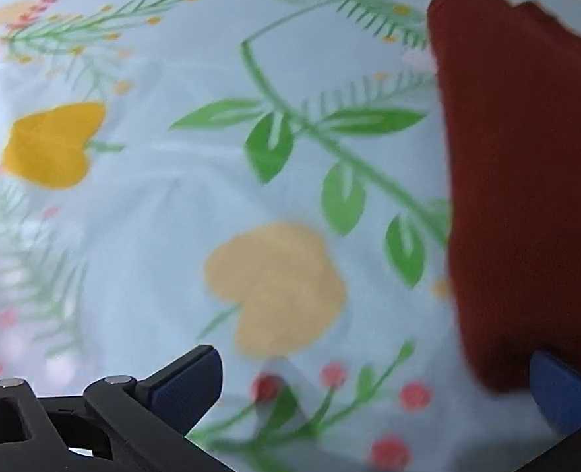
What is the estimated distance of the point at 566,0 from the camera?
351mm

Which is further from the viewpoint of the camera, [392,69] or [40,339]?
[392,69]

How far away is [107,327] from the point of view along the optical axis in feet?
0.644

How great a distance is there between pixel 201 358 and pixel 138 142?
165mm

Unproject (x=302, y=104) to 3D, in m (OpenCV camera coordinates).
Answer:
(0.005, -0.074, 0.275)

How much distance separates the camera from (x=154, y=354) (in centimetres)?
18.9

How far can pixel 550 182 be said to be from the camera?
6.57 inches

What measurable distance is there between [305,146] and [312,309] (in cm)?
9.4

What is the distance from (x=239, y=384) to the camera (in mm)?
181

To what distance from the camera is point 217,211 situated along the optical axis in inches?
9.07

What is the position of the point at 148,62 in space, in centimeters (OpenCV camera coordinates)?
(-9.7, -11.3, 30.7)

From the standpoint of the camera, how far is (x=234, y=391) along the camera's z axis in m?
0.179

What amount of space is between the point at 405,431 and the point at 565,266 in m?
0.081

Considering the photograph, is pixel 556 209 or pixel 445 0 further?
pixel 445 0

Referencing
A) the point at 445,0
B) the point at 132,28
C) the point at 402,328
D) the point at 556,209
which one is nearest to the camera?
the point at 556,209

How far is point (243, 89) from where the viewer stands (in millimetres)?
286

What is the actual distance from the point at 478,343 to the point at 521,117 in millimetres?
100
